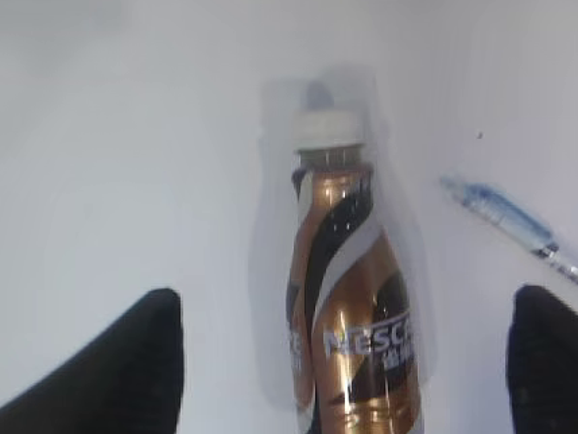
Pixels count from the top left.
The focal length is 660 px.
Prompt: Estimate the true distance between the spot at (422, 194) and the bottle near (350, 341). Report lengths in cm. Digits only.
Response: 8.9

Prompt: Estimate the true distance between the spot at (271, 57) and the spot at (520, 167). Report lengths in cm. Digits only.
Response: 13.7

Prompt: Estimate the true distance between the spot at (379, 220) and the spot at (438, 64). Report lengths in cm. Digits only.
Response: 8.5

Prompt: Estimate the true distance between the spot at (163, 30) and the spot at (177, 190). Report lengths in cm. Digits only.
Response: 7.8

